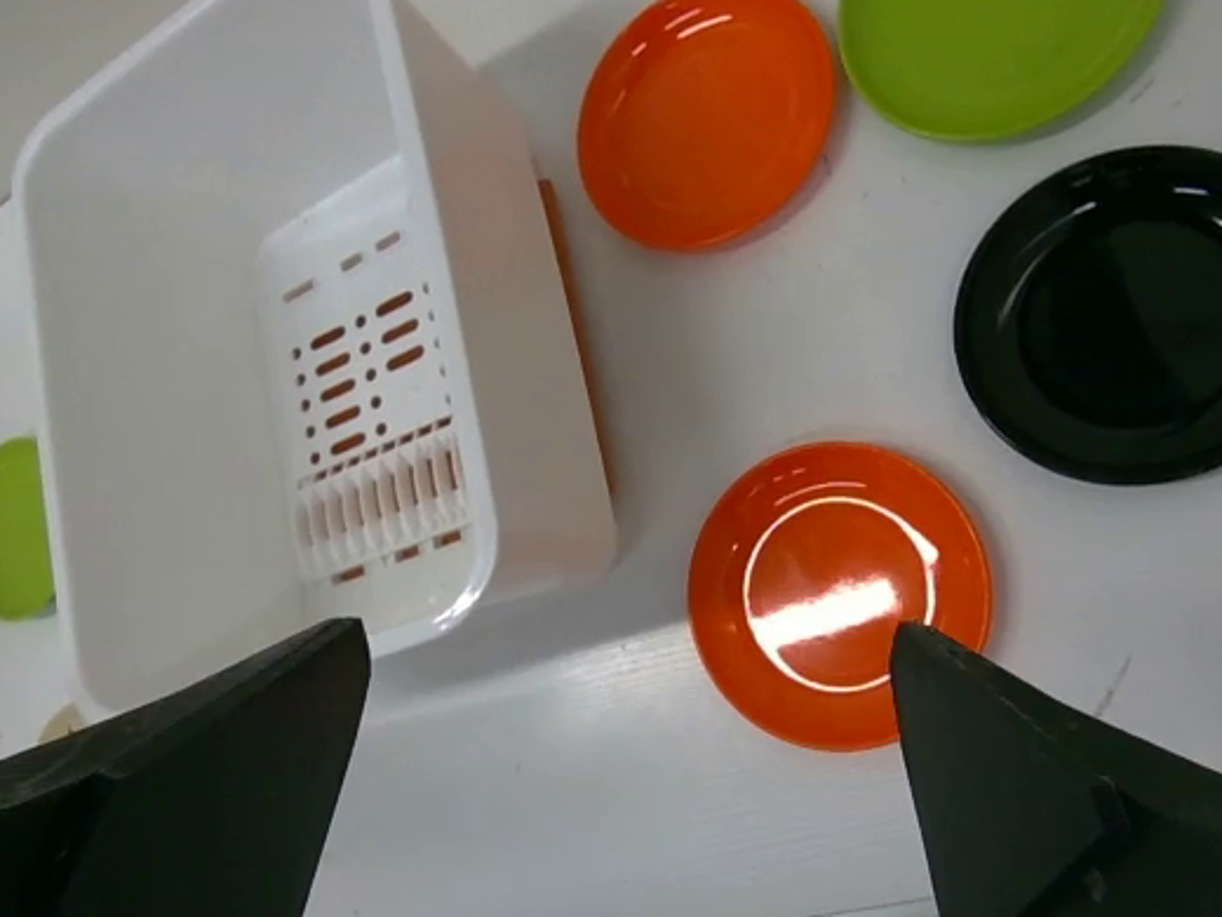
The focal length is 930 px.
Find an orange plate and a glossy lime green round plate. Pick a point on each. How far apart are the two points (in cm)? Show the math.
Orange plate: at (835, 544), depth ~ 46.9 cm
Glossy lime green round plate: at (959, 50), depth ~ 45.4 cm
Gap across the image ~ 25.3 cm
Depth gap = 46.9 - 45.4 = 1.5 cm
Total distance = sqrt(gap across the image**2 + depth gap**2) = sqrt(25.3**2 + 1.5**2) = 25.3 cm
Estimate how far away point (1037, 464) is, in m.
0.43
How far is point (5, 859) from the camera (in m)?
0.07
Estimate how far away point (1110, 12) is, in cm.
42.5
